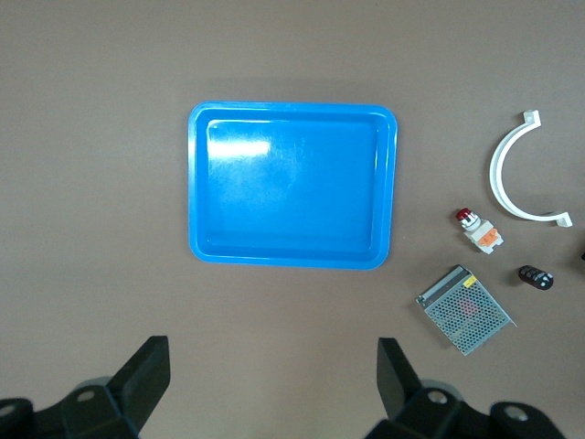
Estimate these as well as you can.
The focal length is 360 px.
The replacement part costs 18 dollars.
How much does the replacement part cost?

The replacement part costs 18 dollars.

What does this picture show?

A top-down view of a plain surface with a tray, a curved white piece, a perforated metal box and a couple of small parts, with black gripper fingers at the bottom edge.

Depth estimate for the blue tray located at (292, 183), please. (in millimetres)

603

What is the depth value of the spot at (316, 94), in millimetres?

580

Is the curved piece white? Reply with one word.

Yes

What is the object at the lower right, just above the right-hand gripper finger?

A perforated metal box

